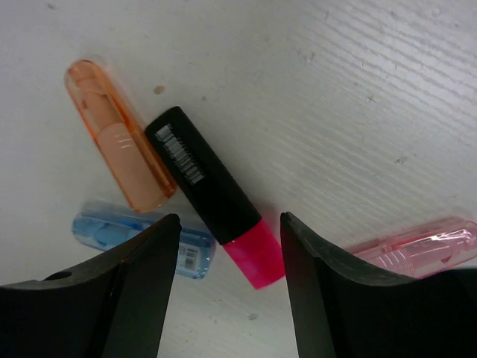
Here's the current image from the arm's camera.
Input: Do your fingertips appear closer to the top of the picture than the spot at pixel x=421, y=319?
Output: Yes.
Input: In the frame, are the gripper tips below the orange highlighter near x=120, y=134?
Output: Yes.
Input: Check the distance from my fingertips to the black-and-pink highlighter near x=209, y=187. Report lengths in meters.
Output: 0.019 m in a straight line.
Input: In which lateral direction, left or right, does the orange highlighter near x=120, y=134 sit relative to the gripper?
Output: From what I can see, left.
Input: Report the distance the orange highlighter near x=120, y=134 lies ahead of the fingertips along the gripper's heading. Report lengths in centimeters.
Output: Around 3.4 cm forward.
